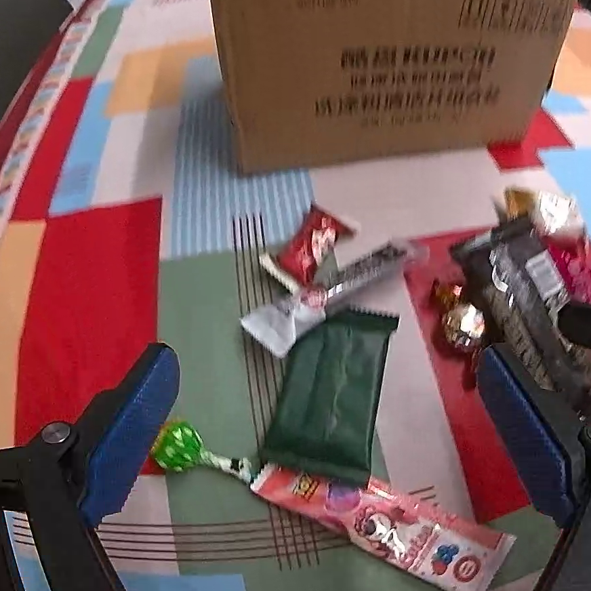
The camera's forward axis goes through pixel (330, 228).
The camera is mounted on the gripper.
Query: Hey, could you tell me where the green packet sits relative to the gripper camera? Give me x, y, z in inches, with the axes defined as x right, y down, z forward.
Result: 0.0, 3.2, 7.3
